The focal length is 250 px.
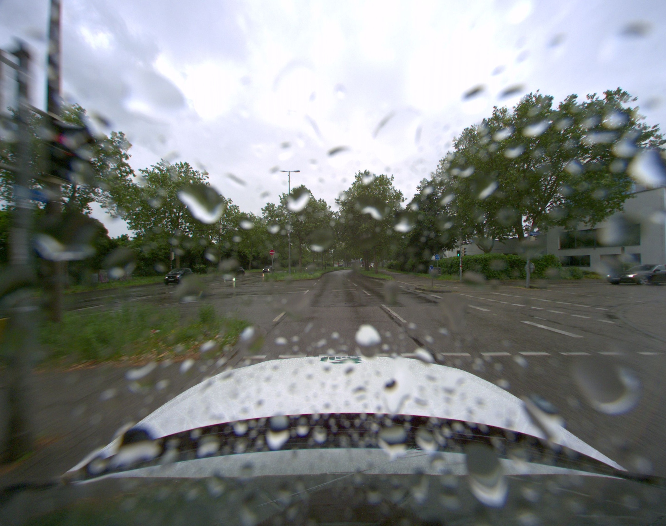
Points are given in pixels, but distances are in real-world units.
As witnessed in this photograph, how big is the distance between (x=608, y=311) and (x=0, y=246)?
35.0 m

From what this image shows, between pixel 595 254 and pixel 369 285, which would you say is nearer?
pixel 369 285

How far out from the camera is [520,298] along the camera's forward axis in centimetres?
1099

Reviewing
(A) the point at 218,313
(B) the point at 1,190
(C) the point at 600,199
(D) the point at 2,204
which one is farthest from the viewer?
(C) the point at 600,199

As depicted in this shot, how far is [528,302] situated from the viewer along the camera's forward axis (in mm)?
9876

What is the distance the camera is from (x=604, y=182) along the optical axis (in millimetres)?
19897

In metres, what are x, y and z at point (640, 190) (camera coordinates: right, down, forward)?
(34.18, -7.88, 28.10)

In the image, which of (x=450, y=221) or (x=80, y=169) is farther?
(x=450, y=221)

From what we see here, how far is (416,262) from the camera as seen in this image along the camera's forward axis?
134ft

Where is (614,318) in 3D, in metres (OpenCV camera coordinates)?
(7.93, 1.61, 7.15)

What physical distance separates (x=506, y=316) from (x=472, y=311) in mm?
938

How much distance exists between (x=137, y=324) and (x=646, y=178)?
40560 millimetres

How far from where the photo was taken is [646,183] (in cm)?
2426

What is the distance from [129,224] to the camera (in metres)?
27.7

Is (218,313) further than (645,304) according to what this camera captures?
No

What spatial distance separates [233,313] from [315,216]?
28699 millimetres

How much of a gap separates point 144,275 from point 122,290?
15327 millimetres

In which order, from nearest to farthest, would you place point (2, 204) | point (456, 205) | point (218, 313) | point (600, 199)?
point (218, 313) → point (2, 204) → point (600, 199) → point (456, 205)

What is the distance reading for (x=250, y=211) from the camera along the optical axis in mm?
52956

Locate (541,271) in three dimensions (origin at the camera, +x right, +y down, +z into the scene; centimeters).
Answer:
(1931, 94, 2360)

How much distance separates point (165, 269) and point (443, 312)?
4531cm

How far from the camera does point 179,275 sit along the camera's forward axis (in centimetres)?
2456

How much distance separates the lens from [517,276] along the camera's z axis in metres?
24.0
